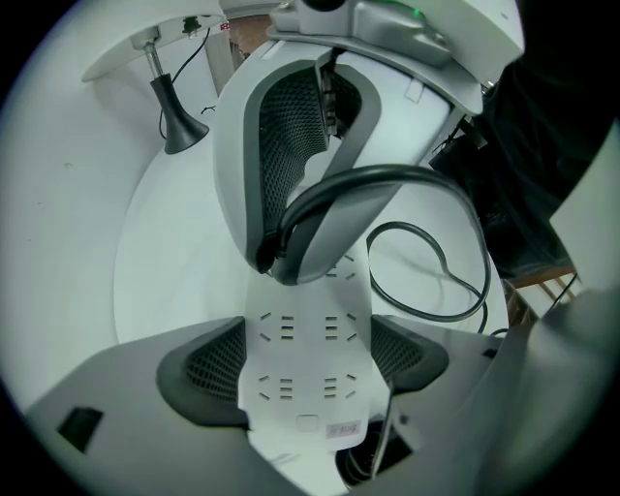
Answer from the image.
From the look of it, pixel (384,248) is one hundred forty-five millimetres from the camera.
The distance between the lens and the power strip @ (302,325) is ninety millimetres.
In the real scene, pixel (190,320) and the power strip @ (302,325) are separated by one hundred five millimetres, point to point.
Along the camera's viewing axis, pixel (327,303) is ninety-seven millimetres out.
